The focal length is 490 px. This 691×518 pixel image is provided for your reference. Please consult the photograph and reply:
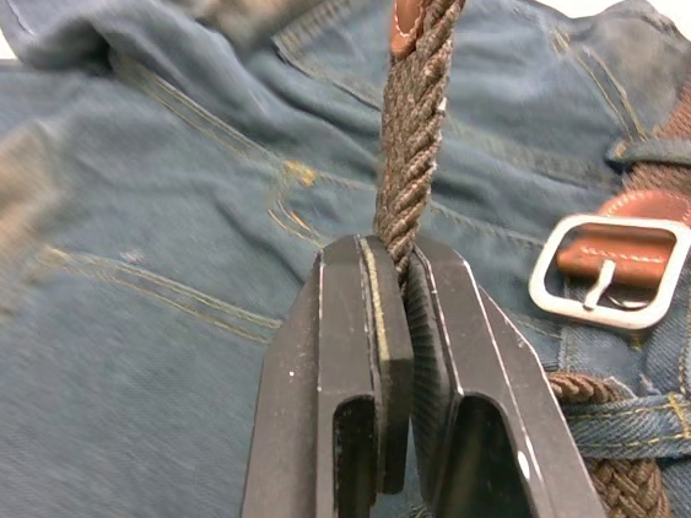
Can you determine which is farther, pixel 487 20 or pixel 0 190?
pixel 487 20

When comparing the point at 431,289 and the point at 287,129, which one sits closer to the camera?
the point at 431,289

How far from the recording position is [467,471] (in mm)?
64

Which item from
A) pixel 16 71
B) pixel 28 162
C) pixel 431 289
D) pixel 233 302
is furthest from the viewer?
pixel 16 71

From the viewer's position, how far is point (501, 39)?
300 millimetres

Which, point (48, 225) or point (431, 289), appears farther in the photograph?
point (48, 225)

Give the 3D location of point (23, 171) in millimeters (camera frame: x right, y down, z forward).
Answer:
(-155, -42, 233)

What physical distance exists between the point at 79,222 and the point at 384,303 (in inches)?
7.72

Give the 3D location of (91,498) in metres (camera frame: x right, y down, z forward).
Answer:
(-0.078, 0.073, 0.150)

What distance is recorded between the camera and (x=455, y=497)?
66 mm

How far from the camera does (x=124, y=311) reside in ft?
0.63

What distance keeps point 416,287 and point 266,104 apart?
0.21 meters

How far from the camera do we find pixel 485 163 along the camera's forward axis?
229 mm

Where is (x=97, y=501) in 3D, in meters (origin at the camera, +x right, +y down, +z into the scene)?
(-0.075, 0.073, 0.149)

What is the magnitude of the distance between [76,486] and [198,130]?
170 millimetres

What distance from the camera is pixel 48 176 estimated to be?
0.23 metres

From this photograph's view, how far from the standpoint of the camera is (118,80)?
270 mm

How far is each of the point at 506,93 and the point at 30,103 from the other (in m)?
0.26

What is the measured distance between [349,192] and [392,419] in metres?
0.17

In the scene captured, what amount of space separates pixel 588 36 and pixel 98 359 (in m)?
0.32

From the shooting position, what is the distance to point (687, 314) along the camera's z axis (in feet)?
0.52

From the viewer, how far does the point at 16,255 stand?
207 millimetres

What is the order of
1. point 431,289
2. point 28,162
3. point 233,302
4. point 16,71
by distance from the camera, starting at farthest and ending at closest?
point 16,71
point 28,162
point 233,302
point 431,289
